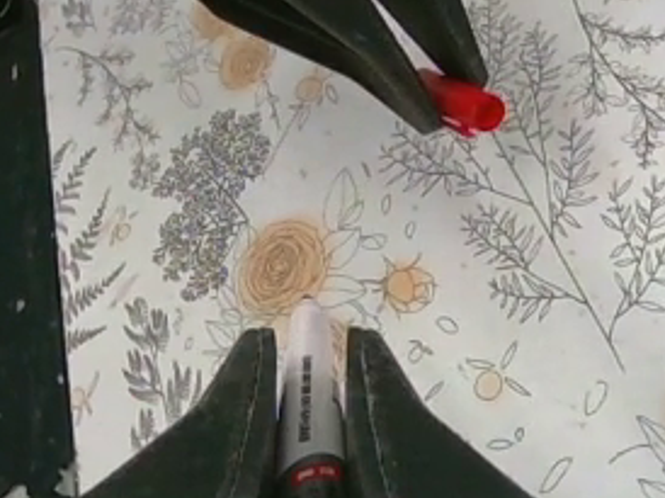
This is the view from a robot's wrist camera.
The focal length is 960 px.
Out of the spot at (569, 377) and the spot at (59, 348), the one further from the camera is the spot at (59, 348).
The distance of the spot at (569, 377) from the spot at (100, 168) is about 25 centimeters.
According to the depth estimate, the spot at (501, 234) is 31 centimeters from the camera.
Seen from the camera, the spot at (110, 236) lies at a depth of 41 centimeters.
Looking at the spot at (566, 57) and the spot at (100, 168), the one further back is the spot at (100, 168).
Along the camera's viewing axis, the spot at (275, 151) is 38 centimeters out.
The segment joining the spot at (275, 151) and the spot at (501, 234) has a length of 11 centimeters.
